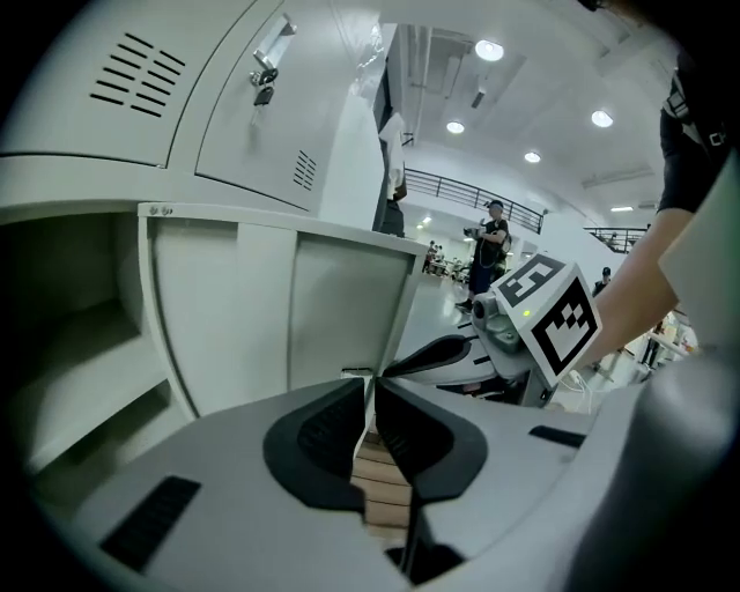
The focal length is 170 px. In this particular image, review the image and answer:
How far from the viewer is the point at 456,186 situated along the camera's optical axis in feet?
19.754

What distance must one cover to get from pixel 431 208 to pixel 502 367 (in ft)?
24.895

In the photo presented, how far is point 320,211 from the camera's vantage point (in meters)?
0.427

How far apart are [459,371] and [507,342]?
45 mm

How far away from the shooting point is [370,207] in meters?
0.777

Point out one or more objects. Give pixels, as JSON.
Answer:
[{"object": "person", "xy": [491, 249]}]

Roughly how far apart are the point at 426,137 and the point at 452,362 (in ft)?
28.105

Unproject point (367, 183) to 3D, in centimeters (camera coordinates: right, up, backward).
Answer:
(-1.1, 43.0, -61.1)

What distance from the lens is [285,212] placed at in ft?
0.965

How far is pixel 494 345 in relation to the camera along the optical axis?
0.129 metres

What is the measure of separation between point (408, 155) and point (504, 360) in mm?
8311

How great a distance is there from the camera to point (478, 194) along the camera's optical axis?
5751mm

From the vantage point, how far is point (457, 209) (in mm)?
6140

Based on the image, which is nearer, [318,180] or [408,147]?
[318,180]

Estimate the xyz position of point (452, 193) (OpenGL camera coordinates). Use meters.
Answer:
(3.343, 4.082, -6.141)

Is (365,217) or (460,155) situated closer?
(365,217)

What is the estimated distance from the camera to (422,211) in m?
6.440

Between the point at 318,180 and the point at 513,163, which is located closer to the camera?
the point at 318,180
